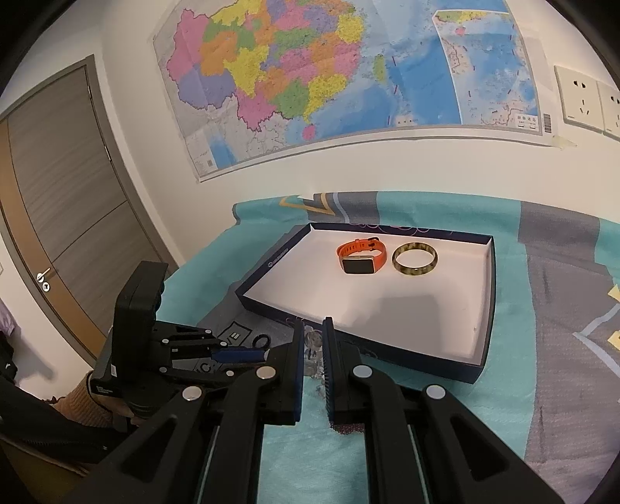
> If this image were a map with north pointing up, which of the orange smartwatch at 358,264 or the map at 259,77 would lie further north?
the map
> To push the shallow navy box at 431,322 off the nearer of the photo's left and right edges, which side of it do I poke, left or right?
left
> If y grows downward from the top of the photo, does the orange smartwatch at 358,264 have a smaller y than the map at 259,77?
no
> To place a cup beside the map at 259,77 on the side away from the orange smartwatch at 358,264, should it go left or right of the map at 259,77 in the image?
left
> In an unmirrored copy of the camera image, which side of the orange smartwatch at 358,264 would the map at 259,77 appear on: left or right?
left
